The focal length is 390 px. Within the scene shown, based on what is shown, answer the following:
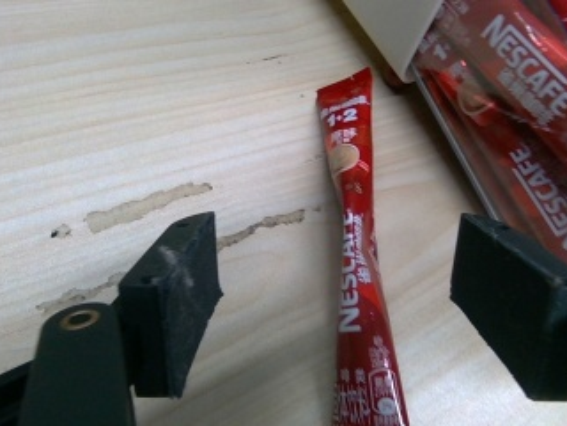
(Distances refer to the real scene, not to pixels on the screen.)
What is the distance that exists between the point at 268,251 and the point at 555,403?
10.9 centimetres

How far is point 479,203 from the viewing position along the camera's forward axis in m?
0.167

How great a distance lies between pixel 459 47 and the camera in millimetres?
138

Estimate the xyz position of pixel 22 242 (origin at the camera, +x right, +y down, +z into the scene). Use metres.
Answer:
(-0.086, 0.010, 0.130)

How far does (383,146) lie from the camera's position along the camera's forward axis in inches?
6.79

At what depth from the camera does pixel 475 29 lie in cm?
13.0

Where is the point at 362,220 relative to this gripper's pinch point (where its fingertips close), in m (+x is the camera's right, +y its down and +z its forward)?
(0.011, -0.005, 0.016)

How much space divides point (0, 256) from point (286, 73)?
5.28 inches

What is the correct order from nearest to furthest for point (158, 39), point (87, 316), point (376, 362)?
point (87, 316), point (376, 362), point (158, 39)

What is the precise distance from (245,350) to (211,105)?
0.102 metres

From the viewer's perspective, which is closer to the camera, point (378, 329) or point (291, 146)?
point (378, 329)

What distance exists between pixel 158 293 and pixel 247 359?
6.6 cm

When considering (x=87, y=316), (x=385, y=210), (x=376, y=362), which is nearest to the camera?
(x=87, y=316)

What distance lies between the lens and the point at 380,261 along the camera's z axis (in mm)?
147

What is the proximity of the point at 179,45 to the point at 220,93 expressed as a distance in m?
0.034

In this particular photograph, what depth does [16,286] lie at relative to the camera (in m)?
0.124

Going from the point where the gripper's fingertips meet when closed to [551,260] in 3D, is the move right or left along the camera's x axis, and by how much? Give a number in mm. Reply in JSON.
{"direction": "right", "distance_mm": 37}

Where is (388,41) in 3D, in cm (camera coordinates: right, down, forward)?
(4.6, -7.5, 16.5)

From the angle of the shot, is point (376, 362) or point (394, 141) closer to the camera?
point (376, 362)

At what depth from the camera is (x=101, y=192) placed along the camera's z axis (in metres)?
0.142

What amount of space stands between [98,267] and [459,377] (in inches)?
5.09

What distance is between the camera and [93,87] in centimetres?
16.2

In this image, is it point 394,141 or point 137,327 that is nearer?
point 137,327

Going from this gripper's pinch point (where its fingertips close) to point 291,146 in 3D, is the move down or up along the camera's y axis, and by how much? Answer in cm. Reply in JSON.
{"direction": "up", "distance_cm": 3.6}

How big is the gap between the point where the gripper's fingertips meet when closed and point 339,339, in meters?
0.033

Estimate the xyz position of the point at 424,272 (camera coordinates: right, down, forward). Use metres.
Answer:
(0.055, 0.023, 0.147)

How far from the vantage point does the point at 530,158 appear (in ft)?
0.427
